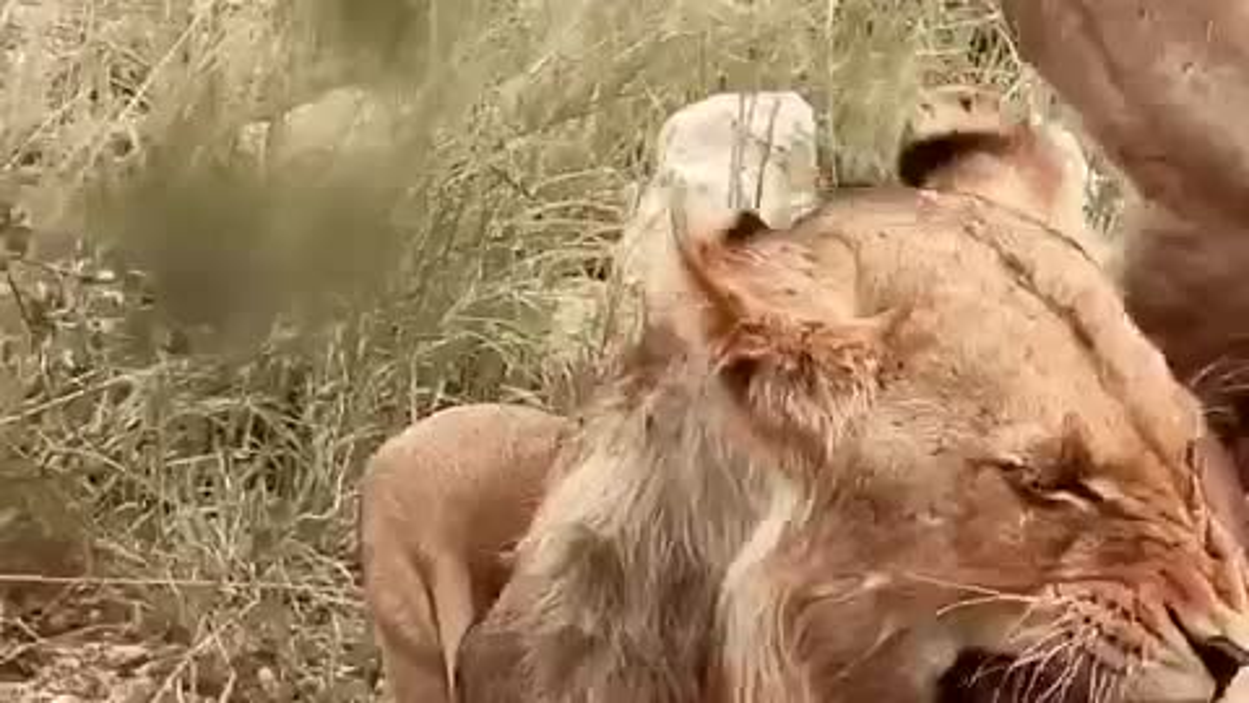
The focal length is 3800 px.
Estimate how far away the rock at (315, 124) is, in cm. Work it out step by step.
Edges: (238, 132), (392, 118)
Actual size ≈ 14.3 cm
Size in pixels = √((392 - 238)² + (132 - 118)²) = 155 px
Depth = focal length × actual size / size in pixels = 3800 × 14.3 / 155 = 350.6 cm
